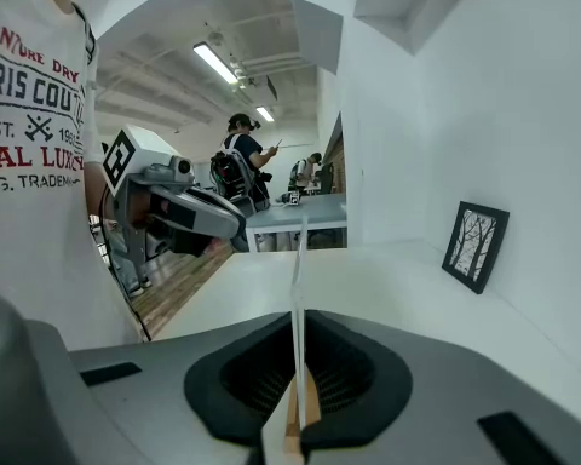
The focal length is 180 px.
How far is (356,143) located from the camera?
503mm

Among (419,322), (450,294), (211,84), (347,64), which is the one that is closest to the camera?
(419,322)

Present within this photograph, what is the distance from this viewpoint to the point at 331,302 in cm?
32.7

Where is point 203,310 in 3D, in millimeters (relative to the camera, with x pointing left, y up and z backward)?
(171, -154, -335)

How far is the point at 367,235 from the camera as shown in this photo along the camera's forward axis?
0.51 metres

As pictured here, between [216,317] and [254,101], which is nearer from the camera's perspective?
[216,317]

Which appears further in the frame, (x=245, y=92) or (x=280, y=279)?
(x=245, y=92)

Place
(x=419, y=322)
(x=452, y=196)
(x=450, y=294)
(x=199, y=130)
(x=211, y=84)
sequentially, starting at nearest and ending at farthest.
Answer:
(x=419, y=322)
(x=450, y=294)
(x=452, y=196)
(x=211, y=84)
(x=199, y=130)

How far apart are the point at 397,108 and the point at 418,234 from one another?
1.226 ft

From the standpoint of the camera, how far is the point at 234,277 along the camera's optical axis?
1.462ft

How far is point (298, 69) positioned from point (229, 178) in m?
3.10

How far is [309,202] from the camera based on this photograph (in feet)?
5.23

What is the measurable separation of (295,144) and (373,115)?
14.971 ft

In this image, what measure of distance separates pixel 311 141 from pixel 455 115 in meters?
4.69

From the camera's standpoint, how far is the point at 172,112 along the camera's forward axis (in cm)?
342.0

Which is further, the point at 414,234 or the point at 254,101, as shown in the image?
the point at 254,101

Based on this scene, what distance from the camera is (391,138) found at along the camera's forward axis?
1.375 ft

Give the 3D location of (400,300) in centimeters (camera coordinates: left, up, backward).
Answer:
(-19.6, -12.7, -28.9)

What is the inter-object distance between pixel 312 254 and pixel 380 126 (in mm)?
407

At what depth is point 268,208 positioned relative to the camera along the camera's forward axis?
1540 millimetres

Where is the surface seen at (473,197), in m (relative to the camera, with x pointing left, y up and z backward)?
(-0.363, 0.065, -0.260)

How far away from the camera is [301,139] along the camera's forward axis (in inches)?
175.57

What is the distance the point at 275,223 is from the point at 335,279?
75.0cm
